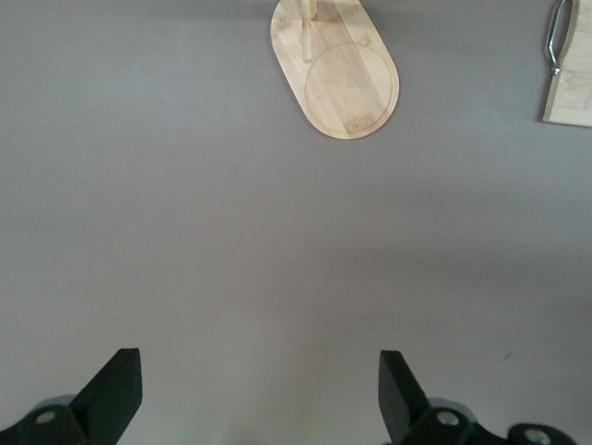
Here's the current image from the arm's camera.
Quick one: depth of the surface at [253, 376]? Around 66.8 centimeters.
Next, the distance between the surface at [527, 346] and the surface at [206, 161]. I'd say 57.3 centimeters.
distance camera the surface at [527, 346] It's about 64.0 centimeters away.
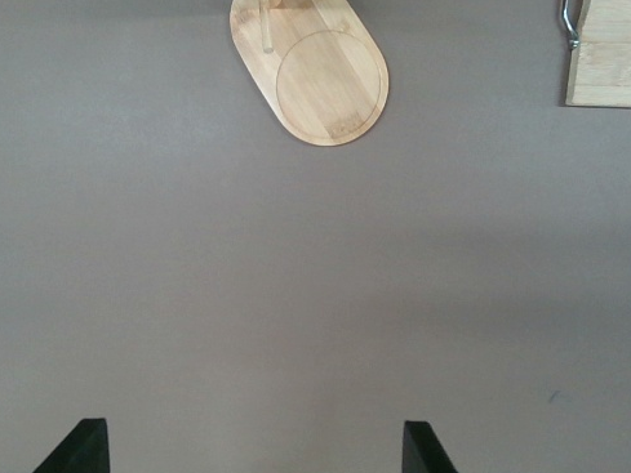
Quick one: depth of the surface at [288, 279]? Around 62.6 centimeters.
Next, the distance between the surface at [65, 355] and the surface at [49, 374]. I'd say 3.7 centimeters.
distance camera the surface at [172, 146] It's about 60.4 centimeters away.
